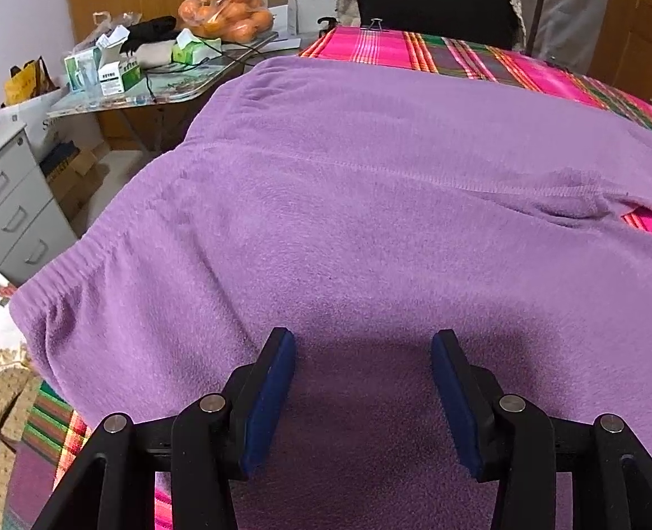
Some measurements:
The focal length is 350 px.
Q: How far off is the spot at pixel 303,181 from whoever took this picture, in centimetres? Return JSON.
A: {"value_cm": 17.9}
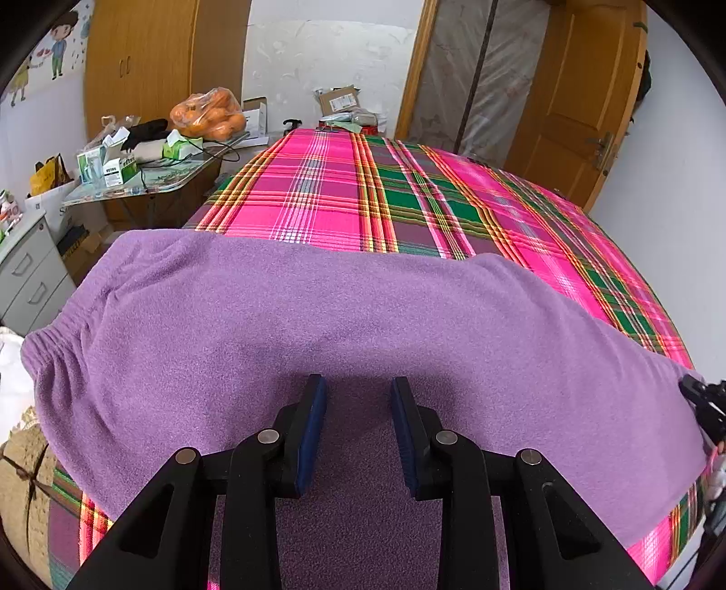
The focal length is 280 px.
Q: How far off is the spot at pixel 134,378 from whoever took this picture, in centimetres? Return JSON.
A: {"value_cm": 9.8}
